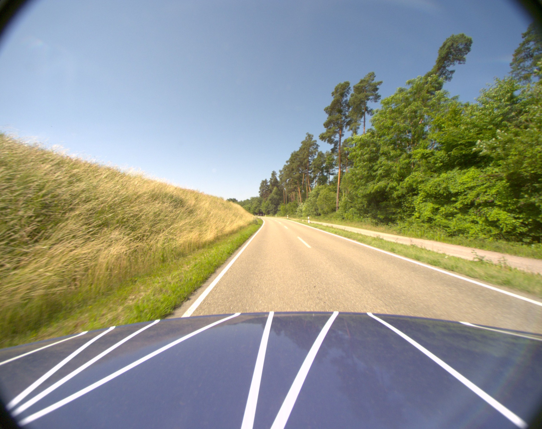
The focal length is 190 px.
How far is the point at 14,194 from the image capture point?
4.66m

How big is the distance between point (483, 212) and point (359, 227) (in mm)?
13097

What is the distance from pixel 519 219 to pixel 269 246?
1197 centimetres

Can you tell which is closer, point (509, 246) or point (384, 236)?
point (509, 246)

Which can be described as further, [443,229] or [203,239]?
[443,229]

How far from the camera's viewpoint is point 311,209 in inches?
2204

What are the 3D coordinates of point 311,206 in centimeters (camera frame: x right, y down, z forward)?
(1153, -294, 5557)

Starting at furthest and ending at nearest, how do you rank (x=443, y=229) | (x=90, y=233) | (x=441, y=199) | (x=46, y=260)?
(x=441, y=199)
(x=443, y=229)
(x=90, y=233)
(x=46, y=260)

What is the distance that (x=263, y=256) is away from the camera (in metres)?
7.71

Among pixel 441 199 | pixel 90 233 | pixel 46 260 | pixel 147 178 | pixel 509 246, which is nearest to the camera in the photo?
pixel 46 260

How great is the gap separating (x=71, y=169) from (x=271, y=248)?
373 inches

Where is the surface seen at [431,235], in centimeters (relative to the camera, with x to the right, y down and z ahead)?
(1032, 118, 1229)

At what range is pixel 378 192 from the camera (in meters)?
19.1

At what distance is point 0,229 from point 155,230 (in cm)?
424

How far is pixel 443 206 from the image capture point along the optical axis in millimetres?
12622

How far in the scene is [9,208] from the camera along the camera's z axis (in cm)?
477

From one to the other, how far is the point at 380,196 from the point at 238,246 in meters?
20.3

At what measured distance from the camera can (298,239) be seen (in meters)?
12.3

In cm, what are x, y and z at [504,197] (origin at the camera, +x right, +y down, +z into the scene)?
(1125, -95, 919)

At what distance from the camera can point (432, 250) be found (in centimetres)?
990

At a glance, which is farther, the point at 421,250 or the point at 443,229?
the point at 443,229

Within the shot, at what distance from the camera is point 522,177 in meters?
8.71

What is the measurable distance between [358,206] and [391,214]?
20.2ft
